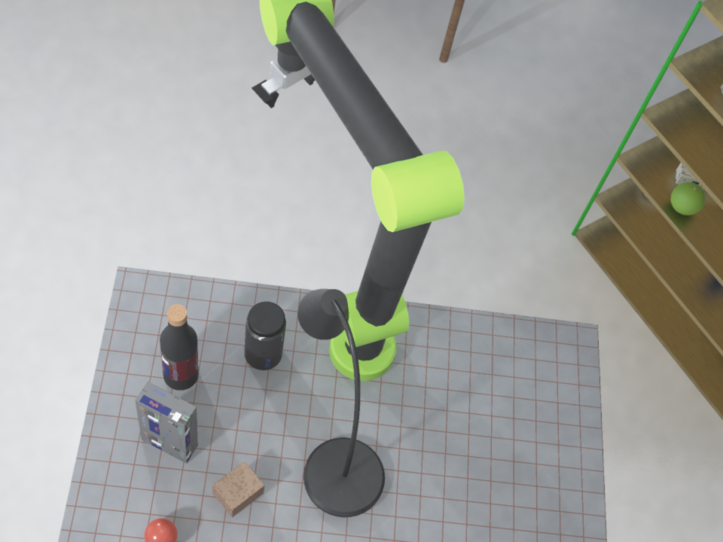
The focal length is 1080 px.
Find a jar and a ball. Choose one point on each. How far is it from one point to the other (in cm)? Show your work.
Jar: pixel (264, 336), depth ≈ 176.2 cm
Ball: pixel (160, 531), depth ≈ 166.9 cm
Difference in the image plane ≈ 33.3 cm
Depth difference = 176.2 − 166.9 = 9.3 cm
Total distance = √(difference in the image plane² + depth difference²) = √(33.3² + 9.3²) = 34.6 cm
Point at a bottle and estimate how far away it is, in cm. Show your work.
Position in the image: (179, 350)
Opposite edges: (160, 348), (197, 345)
Size in pixels = √((197 − 160)² + (348 − 345)²) = 37 px
Real size ≈ 5.9 cm
Distance = focal length × real size ÷ size in pixels = 1080 × 5.9 ÷ 37 = 172.2 cm
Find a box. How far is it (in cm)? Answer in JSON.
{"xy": [167, 421], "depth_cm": 165.5}
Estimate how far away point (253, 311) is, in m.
1.774
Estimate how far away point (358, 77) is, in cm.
155.6
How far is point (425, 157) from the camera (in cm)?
141.9
